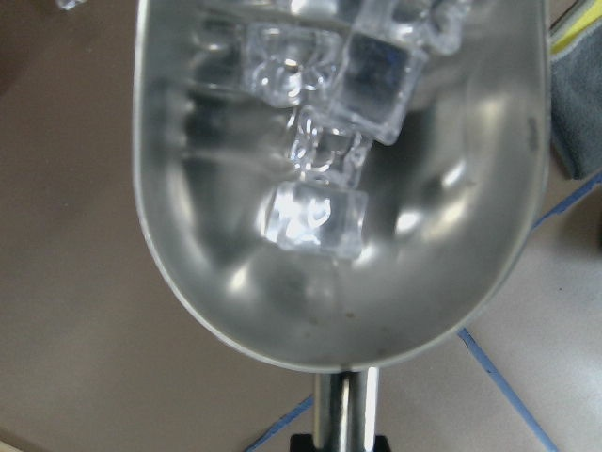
Prompt: Next, the distance between the surface at (577, 68) and the surface at (118, 92).
1) 22.8 in 2) 13.2 in
Response: 2)

Prompt: Please tell me the depth of the surface at (118, 92) as seen from the camera.
1) 7.5 in 2) 11.1 in 3) 24.6 in 4) 16.5 in
Response: 2)

Prompt: Judging by depth only, is the surface at (389, 329) nearer to the viewer than the surface at (458, 400)?
1) No 2) Yes
Response: 2)

Prompt: What depth would a depth sensor at the camera report for the surface at (577, 68)?
1) 13.1 in 2) 6.6 in 3) 26.1 in 4) 52.0 in
Response: 1)

Prompt: The surface at (40, 71) — depth?
1) 10.6 in 2) 6.7 in
Response: 1)

Prompt: How far from the camera would you say the surface at (524, 282) is?
1) 8.3 in 2) 16.1 in 3) 31.3 in
Response: 2)

